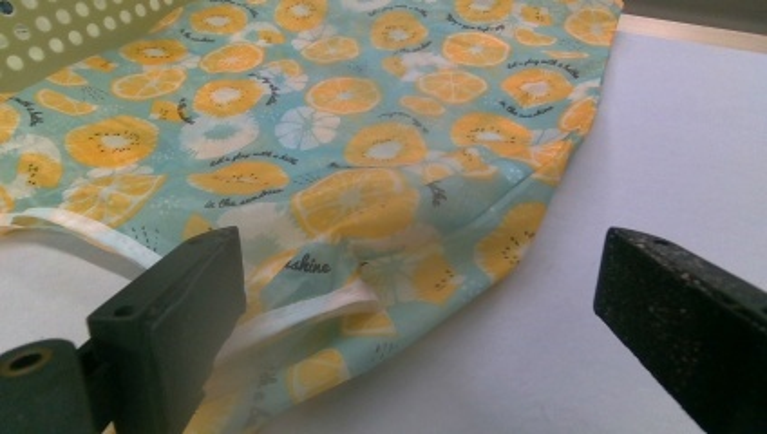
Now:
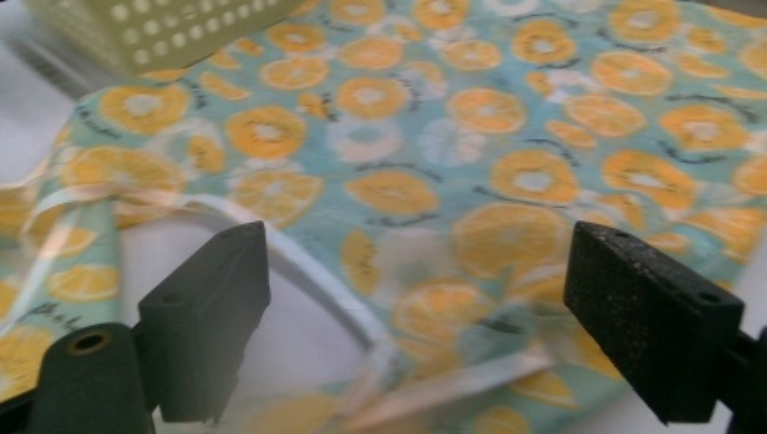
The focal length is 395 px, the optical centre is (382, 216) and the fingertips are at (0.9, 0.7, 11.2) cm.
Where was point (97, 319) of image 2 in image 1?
out of view
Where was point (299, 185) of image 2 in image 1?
[138, 183]
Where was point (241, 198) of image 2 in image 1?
[74, 204]
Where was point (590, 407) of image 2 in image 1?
[411, 333]
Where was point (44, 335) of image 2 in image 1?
out of view
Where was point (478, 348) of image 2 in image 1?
[283, 290]
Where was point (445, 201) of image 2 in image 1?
[296, 179]
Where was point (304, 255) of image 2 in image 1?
[140, 249]
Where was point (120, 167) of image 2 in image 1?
out of view
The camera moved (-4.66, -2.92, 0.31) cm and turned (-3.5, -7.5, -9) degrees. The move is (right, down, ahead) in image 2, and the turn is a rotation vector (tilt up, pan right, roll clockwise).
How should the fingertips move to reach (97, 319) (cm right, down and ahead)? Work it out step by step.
In image 1: out of view, so can't triangulate
Estimated depth ≈ 15.8 cm
Right of the camera ≈ -11.6 cm
Down from the camera ≈ 4.2 cm
Offset = (right, down, depth) - fingertips = (-11.6, 4.2, 15.8) - (0.9, 0.7, 11.2) = (-12.5, 3.5, 4.6) cm
Between the fingers? no
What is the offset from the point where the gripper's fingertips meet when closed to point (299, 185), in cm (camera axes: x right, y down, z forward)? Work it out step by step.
In image 1: (138, 183)
Lens distortion: small
Corrected for the turn = (138, 183) rotated by (3.5, 7.5, 9) degrees = (212, 130)
Disparity in x = 212 - 299 = -87 px
Pixels from centre = 212 - 382 = -170 px
Depth = (focal length * move right - pixels from centre * move ahead) / disparity = (395 * (-4.66) - (-170) * 0.31) / (-87) = (-1840.7 - (-52.7)) / (-87) = -1788 / (-87) = 20.6 cm
Right of the camera = (x - centre x) * depth / focal length = (299 - 382) * 20.6 / 395 = -4.3 cm
Down from the camera = (y - centre y) * depth / focal length = (185 - 216) * 20.6 / 395 = -1.6 cm
Offset = (right, down, depth) - fingertips = (-4.3, -1.6, 20.6) - (0.9, 0.7, 11.2) = (-5.2, -2.3, 9.4) cm
Between the fingers? no
